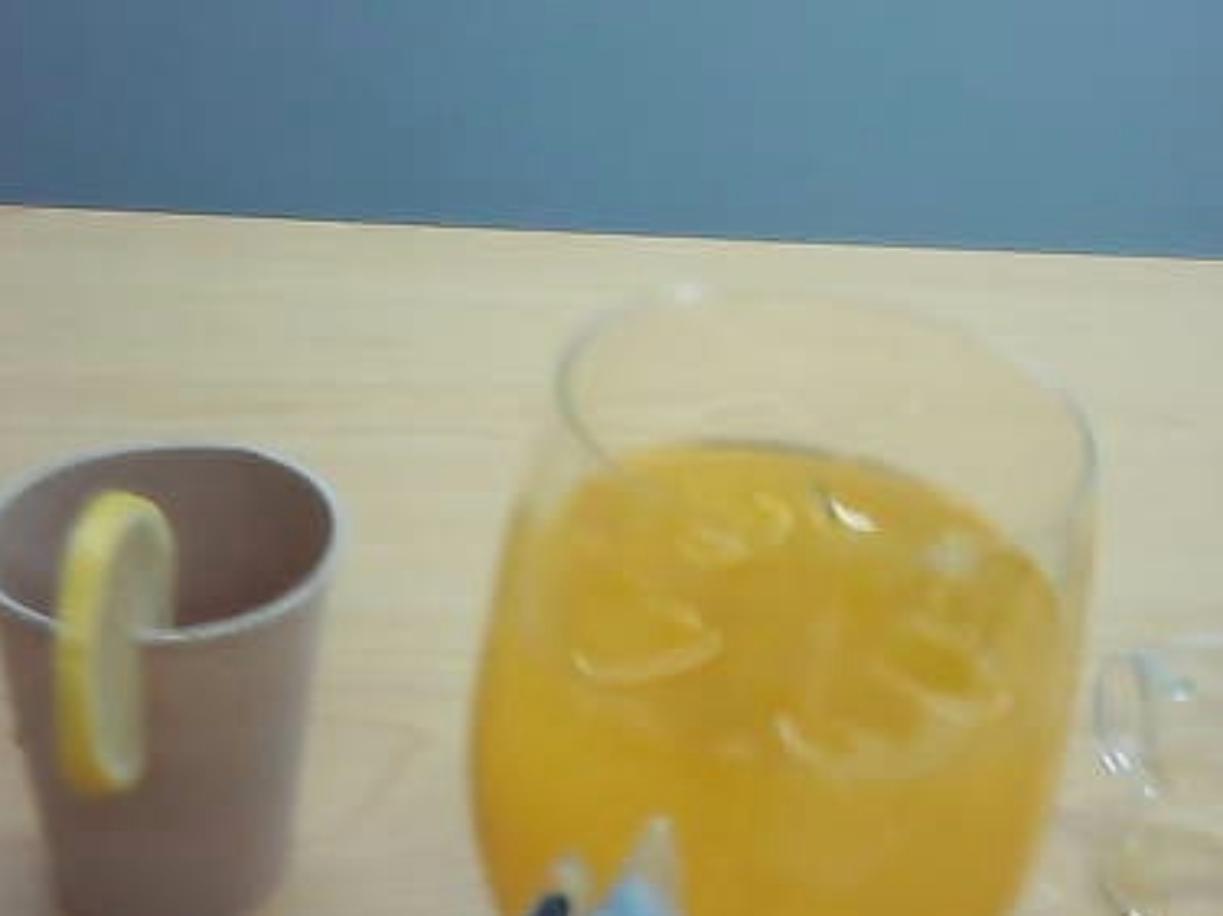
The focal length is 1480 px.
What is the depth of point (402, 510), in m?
0.497
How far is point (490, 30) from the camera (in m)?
1.693
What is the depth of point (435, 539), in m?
0.485
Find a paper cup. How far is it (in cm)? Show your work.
Position in the image: (161, 686)
Opposite edges: (2, 666), (308, 714)
Size in pixels = √((308 − 2)² + (714 − 666)²) = 310 px
True size ≈ 6.2 cm
Distance = focal length × true size ÷ size in pixels = 1480 × 6.2 ÷ 310 = 29.6 cm
